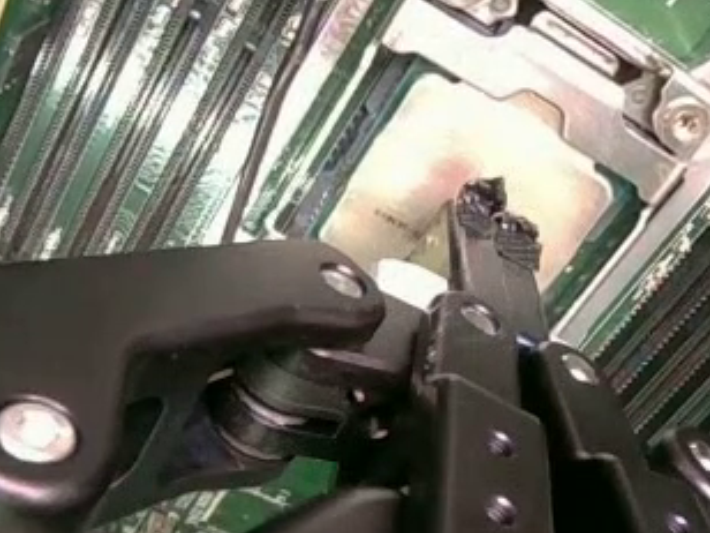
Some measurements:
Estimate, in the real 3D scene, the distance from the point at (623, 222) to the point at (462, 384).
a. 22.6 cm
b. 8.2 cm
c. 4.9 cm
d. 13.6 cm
b. 8.2 cm
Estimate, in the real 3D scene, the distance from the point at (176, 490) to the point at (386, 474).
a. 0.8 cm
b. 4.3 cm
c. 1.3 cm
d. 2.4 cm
d. 2.4 cm
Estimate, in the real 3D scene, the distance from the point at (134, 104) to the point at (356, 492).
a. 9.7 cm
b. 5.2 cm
a. 9.7 cm
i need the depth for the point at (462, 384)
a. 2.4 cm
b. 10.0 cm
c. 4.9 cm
b. 10.0 cm
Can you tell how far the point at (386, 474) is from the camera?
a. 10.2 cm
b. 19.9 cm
a. 10.2 cm
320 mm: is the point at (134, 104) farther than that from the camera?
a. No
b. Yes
a. No
